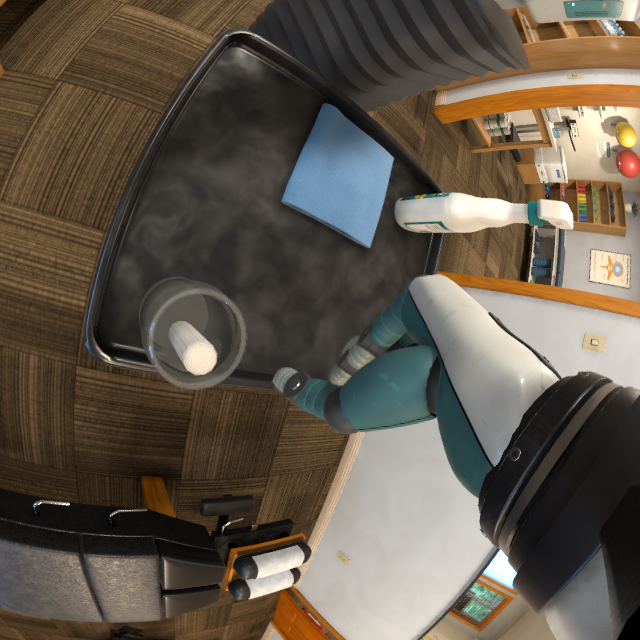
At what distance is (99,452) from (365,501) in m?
1.479

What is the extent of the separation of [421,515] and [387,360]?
161.2 cm

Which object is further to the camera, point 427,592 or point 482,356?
point 427,592

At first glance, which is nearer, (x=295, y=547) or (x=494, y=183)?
(x=295, y=547)

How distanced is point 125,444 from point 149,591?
0.598 metres

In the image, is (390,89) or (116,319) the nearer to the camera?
(116,319)

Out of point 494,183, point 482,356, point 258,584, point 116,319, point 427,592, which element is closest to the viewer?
point 482,356

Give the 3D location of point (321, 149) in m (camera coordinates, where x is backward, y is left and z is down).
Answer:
(-0.314, -0.002, -0.213)

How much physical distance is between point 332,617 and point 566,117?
6.097 m

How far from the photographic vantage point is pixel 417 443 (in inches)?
54.34

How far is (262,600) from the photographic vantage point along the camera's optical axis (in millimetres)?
1581

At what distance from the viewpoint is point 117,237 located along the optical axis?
197mm

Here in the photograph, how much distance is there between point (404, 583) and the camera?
1112 mm

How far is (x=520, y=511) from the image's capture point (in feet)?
0.139

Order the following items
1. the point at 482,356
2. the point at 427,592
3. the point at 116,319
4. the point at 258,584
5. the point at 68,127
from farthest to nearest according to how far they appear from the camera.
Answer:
the point at 427,592 → the point at 258,584 → the point at 68,127 → the point at 116,319 → the point at 482,356

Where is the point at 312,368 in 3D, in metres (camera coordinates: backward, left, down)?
(-0.383, 0.010, 0.066)

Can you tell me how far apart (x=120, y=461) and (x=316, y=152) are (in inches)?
50.80

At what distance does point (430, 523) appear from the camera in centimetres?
116.6

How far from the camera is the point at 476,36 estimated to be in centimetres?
21.8

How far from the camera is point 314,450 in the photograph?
1.555 meters

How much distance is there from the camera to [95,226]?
2.393 feet

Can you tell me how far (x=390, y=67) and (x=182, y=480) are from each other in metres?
1.583

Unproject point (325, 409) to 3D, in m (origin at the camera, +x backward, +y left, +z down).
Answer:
(-0.120, -0.002, 0.039)
